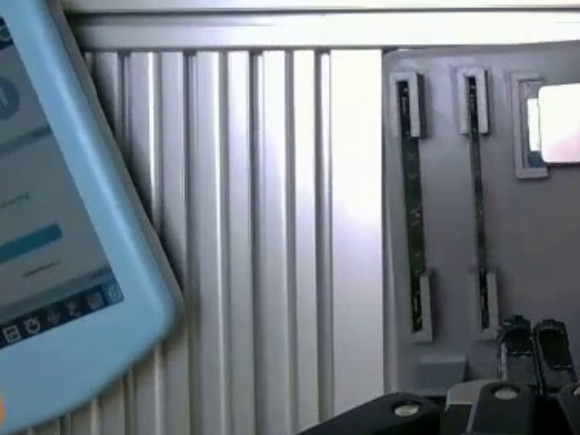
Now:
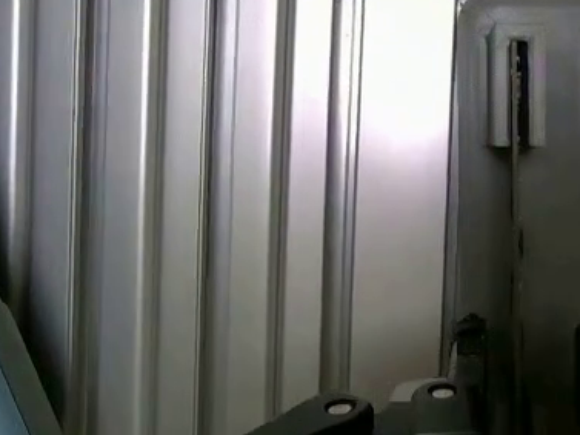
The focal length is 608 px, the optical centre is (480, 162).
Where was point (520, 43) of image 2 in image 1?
[402, 82]
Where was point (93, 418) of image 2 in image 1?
[197, 296]
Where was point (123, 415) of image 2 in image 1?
[213, 294]
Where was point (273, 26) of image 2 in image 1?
[282, 77]
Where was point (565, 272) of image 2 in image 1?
[446, 208]
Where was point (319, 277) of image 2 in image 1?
[313, 216]
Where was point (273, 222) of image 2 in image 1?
[287, 185]
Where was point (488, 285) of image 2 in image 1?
[403, 216]
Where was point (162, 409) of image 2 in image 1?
[233, 291]
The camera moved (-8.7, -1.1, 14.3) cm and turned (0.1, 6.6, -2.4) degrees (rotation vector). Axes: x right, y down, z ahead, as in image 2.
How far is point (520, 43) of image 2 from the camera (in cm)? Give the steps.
Match in image 1: (402, 82)
Lens distortion: small
Corrected for the turn = (402, 82) rotated by (-0.1, -6.6, 2.4) degrees = (333, 77)
Shift in x = 333 - 520 = -187 px
Pixels from centre = 333 - 480 = -147 px
Depth = (focal length × move right - pixels from centre × move ahead) / shift = (608 × (-8.7) - (-147) × 14.3) / (-187) = (-5289.6 - (-2102.1)) / (-187) = -3187.5 / (-187) = 17.0 cm
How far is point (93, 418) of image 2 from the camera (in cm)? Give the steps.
Match in image 1: (197, 296)
Lens distortion: too large to triangulate
Depth ≈ 19.5 cm
